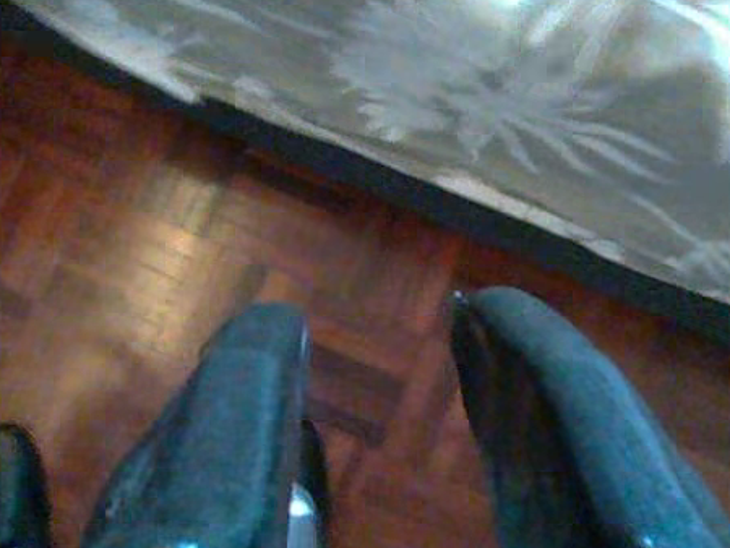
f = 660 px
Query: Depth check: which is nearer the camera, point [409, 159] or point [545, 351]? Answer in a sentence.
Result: Point [545, 351] is nearer.
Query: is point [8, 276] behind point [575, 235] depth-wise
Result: yes
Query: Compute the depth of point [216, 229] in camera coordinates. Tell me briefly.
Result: 66.6cm or so.
